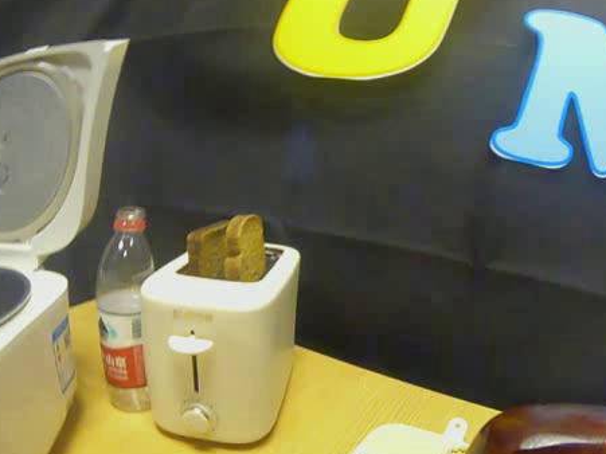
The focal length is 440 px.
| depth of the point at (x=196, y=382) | 36 centimetres |
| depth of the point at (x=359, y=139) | 60 centimetres |
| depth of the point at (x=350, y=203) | 60 centimetres |
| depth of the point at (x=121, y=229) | 39 centimetres |
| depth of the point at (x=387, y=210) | 58 centimetres |
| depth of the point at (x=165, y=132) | 75 centimetres |
